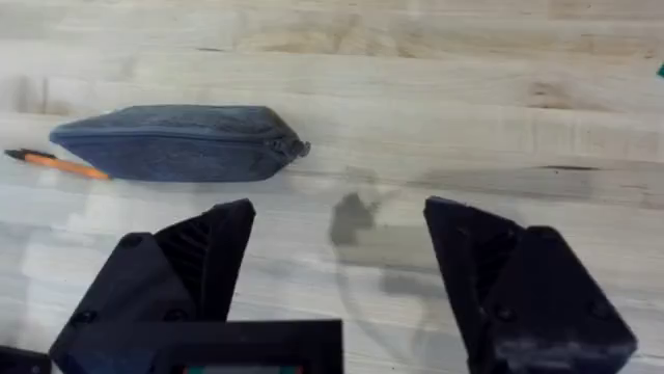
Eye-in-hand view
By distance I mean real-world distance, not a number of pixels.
the spot at (131, 121) to the spot at (336, 220) straight line:
222 mm.
d(the spot at (509, 45), the spot at (272, 216)):
307 mm.
sensor-to-spot at (509, 45) distance:
387 mm.
the spot at (272, 216) z-depth:
419 mm.
